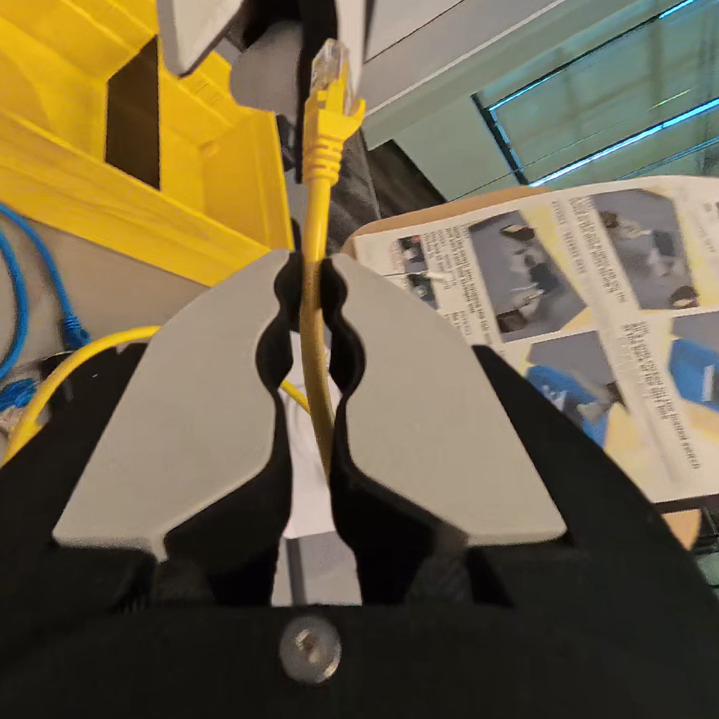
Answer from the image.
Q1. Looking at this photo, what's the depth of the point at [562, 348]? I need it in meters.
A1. About 0.469m.

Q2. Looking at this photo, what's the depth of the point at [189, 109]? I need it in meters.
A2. About 0.511m.

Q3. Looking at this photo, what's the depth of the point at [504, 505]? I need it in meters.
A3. About 0.073m.

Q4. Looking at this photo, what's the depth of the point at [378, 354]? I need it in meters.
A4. About 0.095m.

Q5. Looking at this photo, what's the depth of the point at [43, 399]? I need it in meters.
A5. About 0.296m.

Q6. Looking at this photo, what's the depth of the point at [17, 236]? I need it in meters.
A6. About 0.349m.

